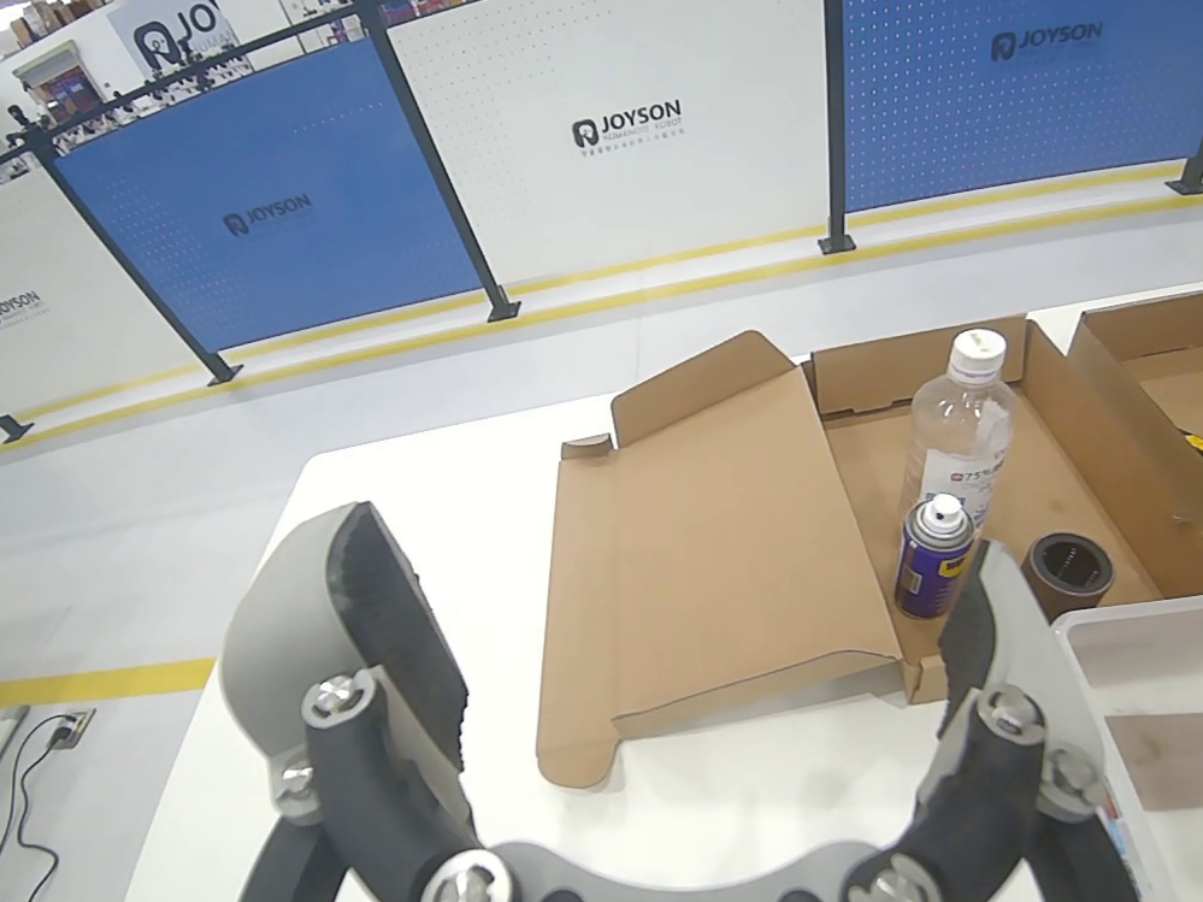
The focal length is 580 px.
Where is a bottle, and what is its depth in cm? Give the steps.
Location: (961, 413)
Edges: (913, 423), (1010, 434)
Apparent size = sqrt((1010 - 913)**2 + (434 - 423)**2) = 98 px
True size ~ 6.4 cm
Distance = focal length * true size / apparent size = 580 * 6.4 / 98 = 37.9 cm
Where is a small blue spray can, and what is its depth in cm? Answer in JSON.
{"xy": [939, 532], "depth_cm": 36.5}
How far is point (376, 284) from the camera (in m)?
2.53
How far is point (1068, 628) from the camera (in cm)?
31.3
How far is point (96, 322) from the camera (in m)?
2.62
